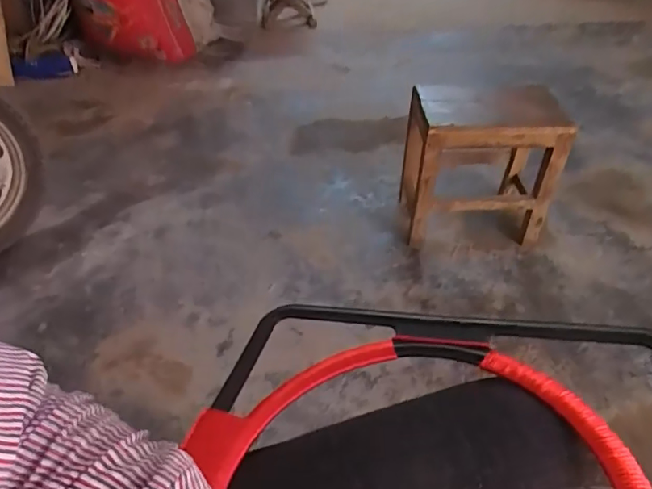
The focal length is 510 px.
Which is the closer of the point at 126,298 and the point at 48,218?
the point at 126,298

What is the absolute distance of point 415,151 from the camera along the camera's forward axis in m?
1.101

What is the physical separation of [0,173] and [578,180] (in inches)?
55.00

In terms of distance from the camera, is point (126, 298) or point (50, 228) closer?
point (126, 298)

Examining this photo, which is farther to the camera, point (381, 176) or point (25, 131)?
point (381, 176)

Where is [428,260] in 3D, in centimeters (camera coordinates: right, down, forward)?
(21.5, 3.3, 107.1)

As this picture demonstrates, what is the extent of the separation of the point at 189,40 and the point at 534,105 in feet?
5.474

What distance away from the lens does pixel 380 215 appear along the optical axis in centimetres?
127.6

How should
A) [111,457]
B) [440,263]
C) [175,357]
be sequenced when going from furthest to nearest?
1. [440,263]
2. [175,357]
3. [111,457]

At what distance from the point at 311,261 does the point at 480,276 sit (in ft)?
1.183

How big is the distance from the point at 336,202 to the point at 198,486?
1.004 m

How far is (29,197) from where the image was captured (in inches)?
46.64

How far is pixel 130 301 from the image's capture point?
1.038m

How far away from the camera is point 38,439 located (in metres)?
0.286

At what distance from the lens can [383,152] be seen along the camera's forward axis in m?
1.368

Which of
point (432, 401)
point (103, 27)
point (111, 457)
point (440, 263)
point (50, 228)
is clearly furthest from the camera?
point (103, 27)

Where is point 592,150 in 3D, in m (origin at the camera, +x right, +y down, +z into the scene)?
(0.759, -0.268, 1.462)

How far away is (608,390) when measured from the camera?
850 millimetres

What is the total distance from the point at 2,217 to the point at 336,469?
1.078 m

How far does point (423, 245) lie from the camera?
1.088 metres

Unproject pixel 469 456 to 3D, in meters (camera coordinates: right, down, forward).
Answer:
(0.092, 0.136, 0.329)

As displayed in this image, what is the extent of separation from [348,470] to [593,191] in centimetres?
116.5

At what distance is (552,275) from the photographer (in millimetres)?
1049
